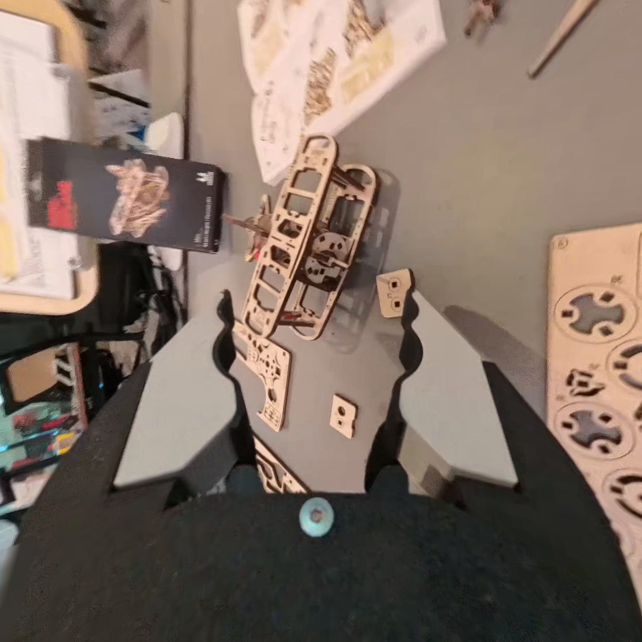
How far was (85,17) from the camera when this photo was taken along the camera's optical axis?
286.8 cm

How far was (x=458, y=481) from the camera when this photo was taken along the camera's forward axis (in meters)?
0.06

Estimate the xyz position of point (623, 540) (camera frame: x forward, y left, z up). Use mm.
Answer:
(121, -129, -93)

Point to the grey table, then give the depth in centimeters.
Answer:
(477, 202), 14.8 centimeters

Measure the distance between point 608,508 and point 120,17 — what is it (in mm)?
4210

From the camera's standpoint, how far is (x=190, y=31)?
1.155ft

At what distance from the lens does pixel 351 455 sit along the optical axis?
0.766ft

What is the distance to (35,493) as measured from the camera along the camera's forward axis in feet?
8.22

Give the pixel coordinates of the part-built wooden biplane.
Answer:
(309, 238)

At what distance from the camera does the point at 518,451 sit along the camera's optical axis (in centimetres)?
6.5

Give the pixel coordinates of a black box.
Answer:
[125, 196]

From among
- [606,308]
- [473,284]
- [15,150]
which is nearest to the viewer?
[606,308]

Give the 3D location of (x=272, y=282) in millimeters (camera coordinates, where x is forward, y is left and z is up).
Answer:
(286, 49, 40)

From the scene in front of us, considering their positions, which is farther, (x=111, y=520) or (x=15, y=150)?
(x=15, y=150)

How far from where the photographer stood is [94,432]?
0.07 meters

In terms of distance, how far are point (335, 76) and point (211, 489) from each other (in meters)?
0.25

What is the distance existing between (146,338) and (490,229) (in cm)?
61.2

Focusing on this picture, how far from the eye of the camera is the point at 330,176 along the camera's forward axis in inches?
6.12

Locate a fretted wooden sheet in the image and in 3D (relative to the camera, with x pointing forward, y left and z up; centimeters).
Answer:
[269, 377], at (30.0, 5.5, -5.9)

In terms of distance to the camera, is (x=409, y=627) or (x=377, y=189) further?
(x=377, y=189)

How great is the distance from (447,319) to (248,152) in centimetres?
26.1
